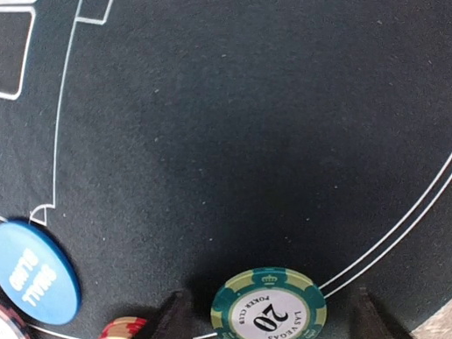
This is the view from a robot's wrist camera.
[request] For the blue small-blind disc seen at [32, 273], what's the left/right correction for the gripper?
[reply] left: 9.5 cm
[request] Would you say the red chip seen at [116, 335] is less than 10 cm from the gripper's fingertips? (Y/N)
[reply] Y
